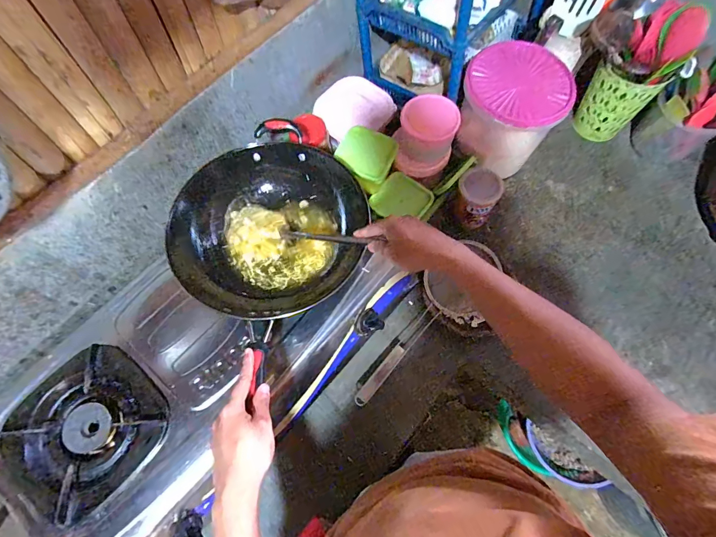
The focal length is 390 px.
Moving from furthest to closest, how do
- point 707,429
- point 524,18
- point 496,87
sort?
point 524,18, point 496,87, point 707,429

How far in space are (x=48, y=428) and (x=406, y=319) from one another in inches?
24.03

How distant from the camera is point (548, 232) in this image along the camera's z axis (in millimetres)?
834

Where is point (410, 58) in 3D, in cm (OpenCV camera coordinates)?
(13.3, -53.0, 99.1)

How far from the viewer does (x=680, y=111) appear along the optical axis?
78.5 cm

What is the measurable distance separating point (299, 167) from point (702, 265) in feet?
2.688

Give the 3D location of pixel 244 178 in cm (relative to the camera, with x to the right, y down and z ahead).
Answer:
(-19.9, -15.8, 69.0)

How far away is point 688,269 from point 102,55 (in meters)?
1.060

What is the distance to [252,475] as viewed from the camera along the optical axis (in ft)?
1.376

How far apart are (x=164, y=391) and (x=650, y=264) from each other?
92.4 cm

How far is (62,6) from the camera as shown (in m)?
0.453

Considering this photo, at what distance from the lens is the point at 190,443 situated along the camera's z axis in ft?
1.974

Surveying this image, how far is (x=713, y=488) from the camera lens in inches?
9.73

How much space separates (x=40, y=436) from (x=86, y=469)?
0.293 ft

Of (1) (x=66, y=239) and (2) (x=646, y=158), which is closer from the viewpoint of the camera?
(1) (x=66, y=239)

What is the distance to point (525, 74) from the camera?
75.4cm

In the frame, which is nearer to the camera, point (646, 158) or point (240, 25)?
point (240, 25)

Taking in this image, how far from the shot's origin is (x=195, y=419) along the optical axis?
61.2 cm

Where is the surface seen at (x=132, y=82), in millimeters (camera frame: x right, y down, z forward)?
(-321, -265, 562)

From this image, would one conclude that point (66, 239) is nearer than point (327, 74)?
Yes

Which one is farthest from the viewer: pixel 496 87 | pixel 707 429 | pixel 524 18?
pixel 524 18

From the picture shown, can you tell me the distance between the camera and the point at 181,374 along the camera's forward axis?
63.5 cm

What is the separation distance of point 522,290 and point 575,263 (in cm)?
46.8
